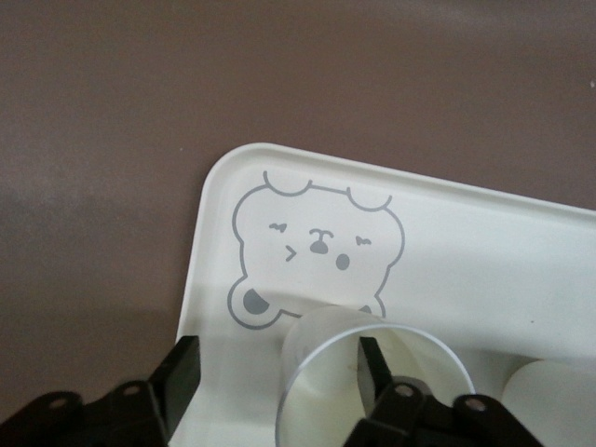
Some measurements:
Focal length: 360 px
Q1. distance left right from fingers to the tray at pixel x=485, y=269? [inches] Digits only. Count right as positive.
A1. +5

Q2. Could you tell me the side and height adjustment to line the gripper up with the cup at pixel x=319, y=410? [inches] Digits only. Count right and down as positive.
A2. (+1, +2)

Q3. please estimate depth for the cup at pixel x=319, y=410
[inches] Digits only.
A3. 8

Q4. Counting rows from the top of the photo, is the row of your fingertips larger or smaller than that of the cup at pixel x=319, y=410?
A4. smaller

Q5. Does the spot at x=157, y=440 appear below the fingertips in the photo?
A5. yes

